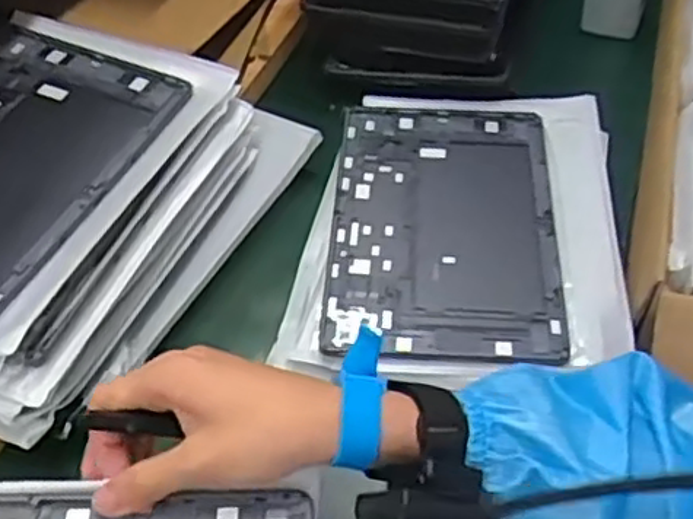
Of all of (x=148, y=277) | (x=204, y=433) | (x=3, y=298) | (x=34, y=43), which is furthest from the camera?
(x=34, y=43)

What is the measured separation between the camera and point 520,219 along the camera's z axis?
639mm

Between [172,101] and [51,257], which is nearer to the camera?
[51,257]

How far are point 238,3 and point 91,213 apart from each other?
0.982 ft

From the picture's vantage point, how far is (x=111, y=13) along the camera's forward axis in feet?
2.56

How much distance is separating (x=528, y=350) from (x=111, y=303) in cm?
27.6

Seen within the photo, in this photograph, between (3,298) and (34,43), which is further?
(34,43)

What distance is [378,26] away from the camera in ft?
2.36

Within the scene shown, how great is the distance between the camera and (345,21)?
72.4 cm

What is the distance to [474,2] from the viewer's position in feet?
2.21

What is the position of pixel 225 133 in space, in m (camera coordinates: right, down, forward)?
(-0.092, -0.096, 0.646)

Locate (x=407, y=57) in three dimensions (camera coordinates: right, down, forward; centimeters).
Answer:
(5.3, -17.6, 73.2)

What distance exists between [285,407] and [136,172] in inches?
9.57

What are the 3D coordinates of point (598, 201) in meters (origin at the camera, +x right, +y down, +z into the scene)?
(0.210, -0.048, 0.692)

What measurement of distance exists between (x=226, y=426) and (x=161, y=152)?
0.25 metres

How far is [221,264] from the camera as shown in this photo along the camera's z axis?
2.120ft

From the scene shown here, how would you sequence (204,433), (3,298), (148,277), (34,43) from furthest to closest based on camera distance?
(34,43)
(148,277)
(3,298)
(204,433)

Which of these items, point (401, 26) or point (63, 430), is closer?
point (63, 430)

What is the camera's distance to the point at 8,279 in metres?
0.52

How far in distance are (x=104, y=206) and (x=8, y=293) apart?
84 mm

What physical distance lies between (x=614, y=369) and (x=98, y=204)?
1.113 feet

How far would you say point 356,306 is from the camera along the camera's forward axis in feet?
1.93

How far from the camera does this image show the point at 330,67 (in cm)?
75.1
